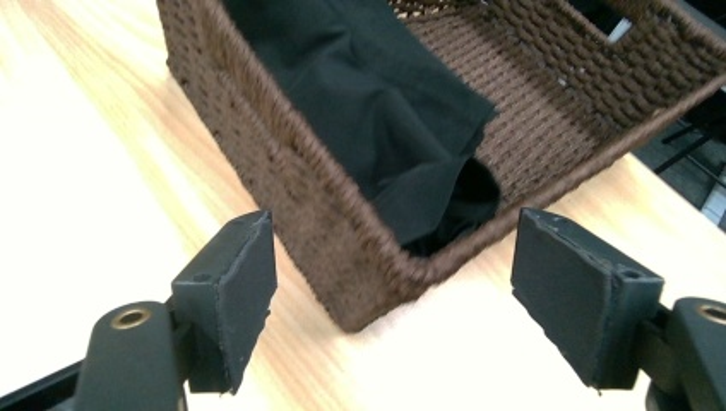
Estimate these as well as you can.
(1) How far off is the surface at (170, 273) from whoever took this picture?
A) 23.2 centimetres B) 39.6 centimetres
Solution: A
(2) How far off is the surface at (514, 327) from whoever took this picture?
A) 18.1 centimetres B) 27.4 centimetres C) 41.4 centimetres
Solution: B
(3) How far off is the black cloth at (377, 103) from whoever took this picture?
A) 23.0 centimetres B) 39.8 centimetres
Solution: A
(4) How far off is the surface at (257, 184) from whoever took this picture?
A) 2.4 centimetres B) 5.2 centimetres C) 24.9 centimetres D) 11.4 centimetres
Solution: C
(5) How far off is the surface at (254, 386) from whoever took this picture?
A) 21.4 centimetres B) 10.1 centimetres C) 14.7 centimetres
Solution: A
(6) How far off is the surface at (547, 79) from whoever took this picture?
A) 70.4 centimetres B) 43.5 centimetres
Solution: B
